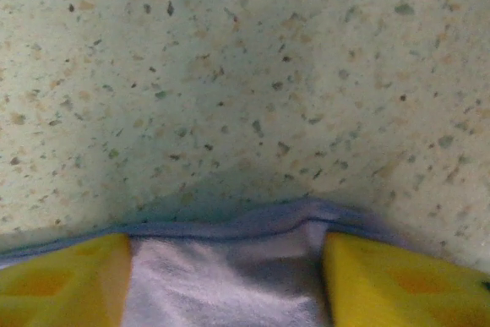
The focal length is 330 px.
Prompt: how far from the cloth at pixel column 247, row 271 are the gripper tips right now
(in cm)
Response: About 0.8 cm.

